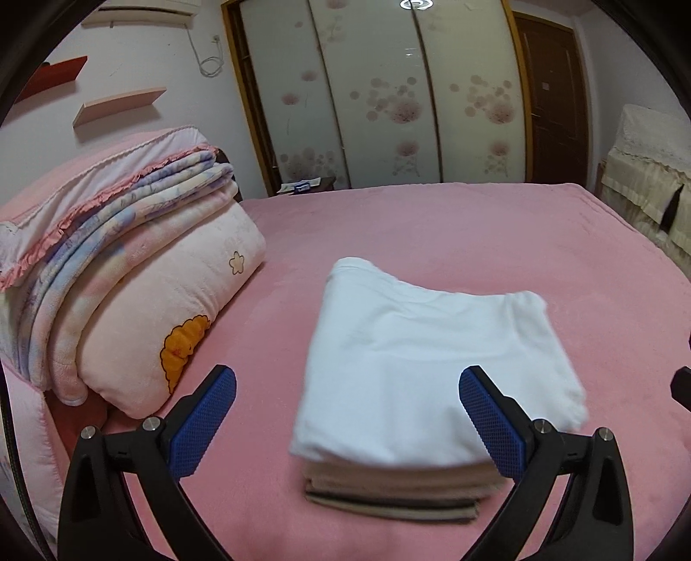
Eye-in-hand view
distance from the surface at (409, 281) to the surface at (210, 273) (inches): 19
the surface at (377, 201) depth (from camera) (inches): 45
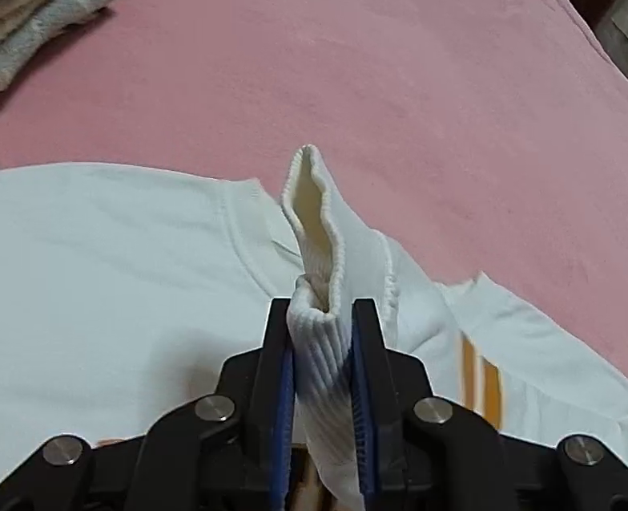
distance from the surface at (77, 103) to the surface at (223, 1) (inches): 8
the surface at (392, 124) depth (from camera) (inches): 16
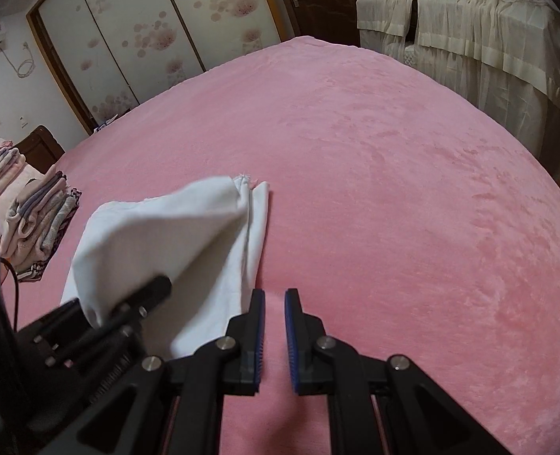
distance from the surface at (449, 267) to the surface at (293, 124) (inches): 11
the surface at (293, 124) depth (from camera) (inches): 13
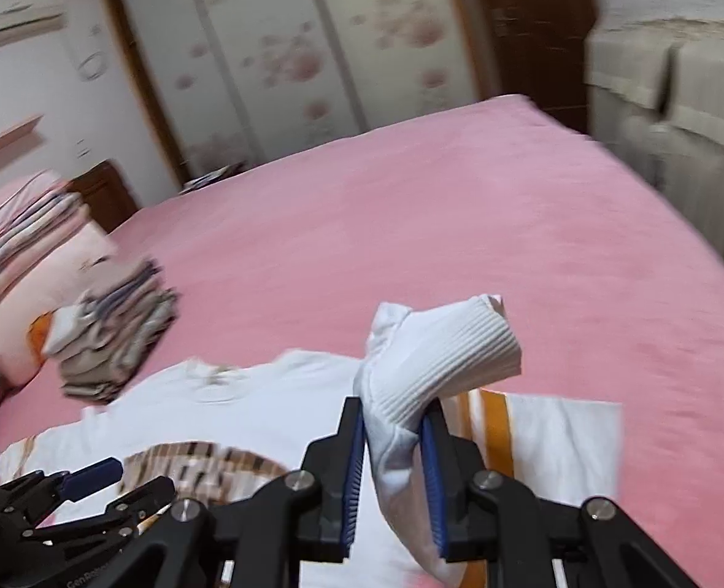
distance from the surface at (162, 190) to the surface at (431, 100) (inches): 73
the surface at (169, 43) depth (from camera) (inches): 72
